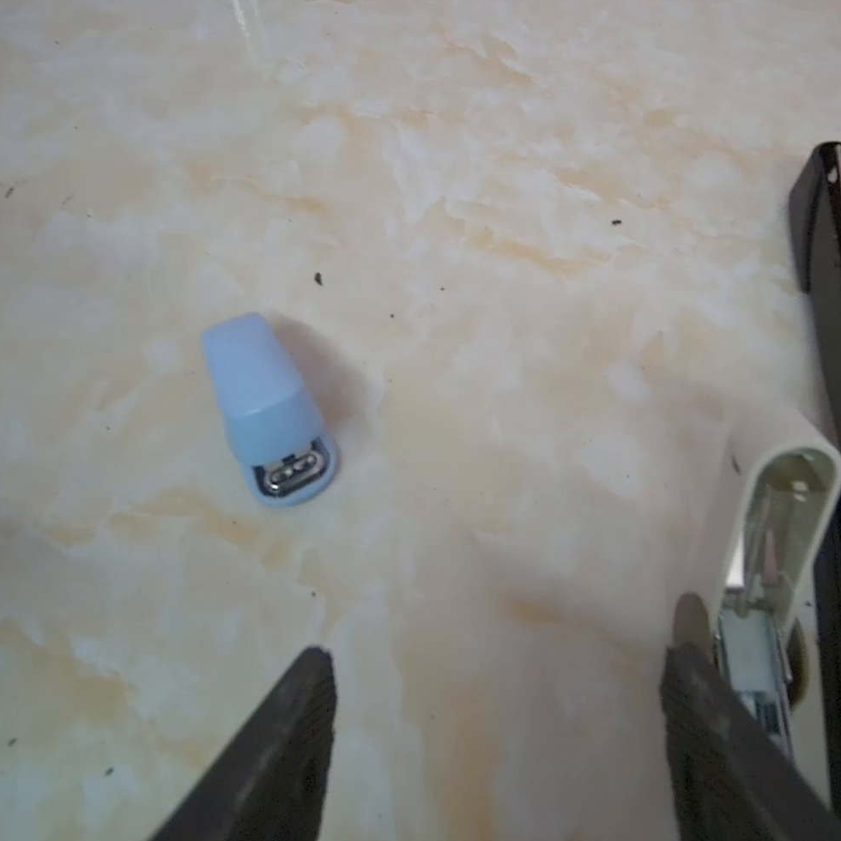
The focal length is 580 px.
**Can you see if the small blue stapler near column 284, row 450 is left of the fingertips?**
Yep.

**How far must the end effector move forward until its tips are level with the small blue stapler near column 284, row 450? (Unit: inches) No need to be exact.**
3

